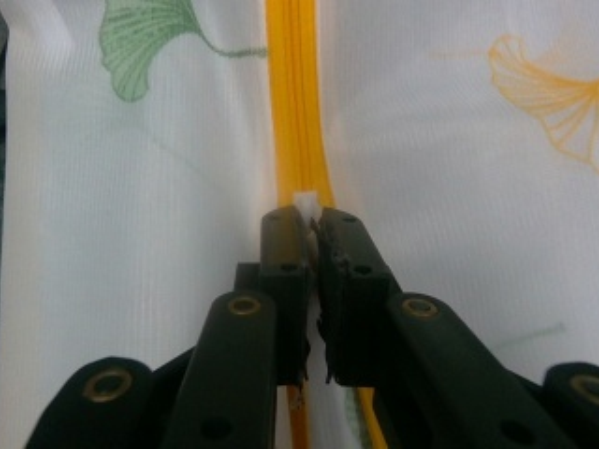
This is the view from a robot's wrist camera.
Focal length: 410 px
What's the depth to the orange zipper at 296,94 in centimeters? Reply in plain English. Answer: The camera is 10.8 centimeters from the orange zipper at 296,94.
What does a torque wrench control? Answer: How tightly a bolt is turned
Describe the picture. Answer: A black robot gripper is positioned over a yellow-orange zipper on white fabric printed with green and yellow leaf shapes.
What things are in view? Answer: Black gripper, yellow-orange zipper, white patterned fabric
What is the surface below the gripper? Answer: White fabric with leaf prints
